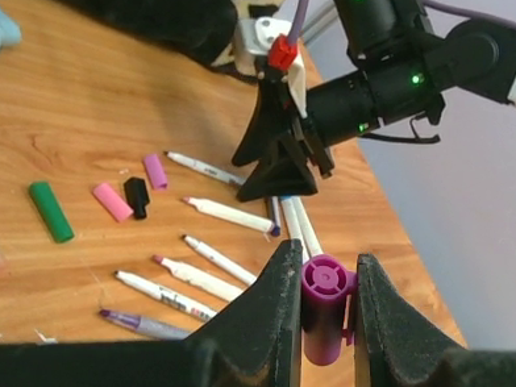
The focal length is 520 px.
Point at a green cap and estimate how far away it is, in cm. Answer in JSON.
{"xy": [51, 211], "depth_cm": 32.8}
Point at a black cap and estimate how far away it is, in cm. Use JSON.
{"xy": [137, 196], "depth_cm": 39.3}
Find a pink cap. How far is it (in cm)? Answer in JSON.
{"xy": [112, 202], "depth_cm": 37.4}
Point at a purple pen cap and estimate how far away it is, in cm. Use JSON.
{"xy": [325, 309], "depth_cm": 12.4}
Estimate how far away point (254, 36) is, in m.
0.385
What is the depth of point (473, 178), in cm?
86.0
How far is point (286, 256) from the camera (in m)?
0.134
